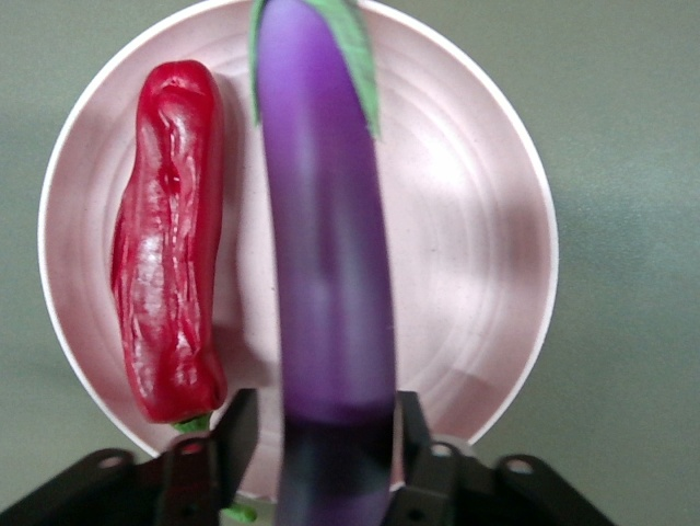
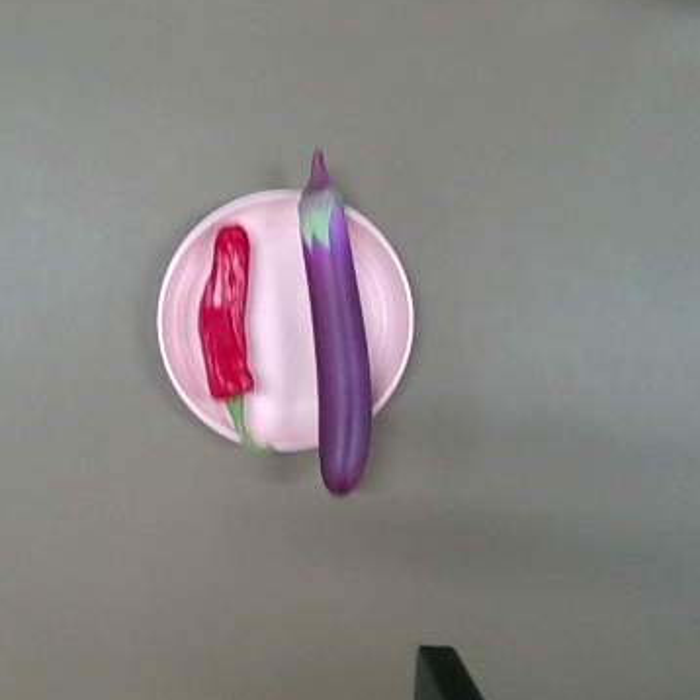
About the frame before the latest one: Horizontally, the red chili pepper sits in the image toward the left.
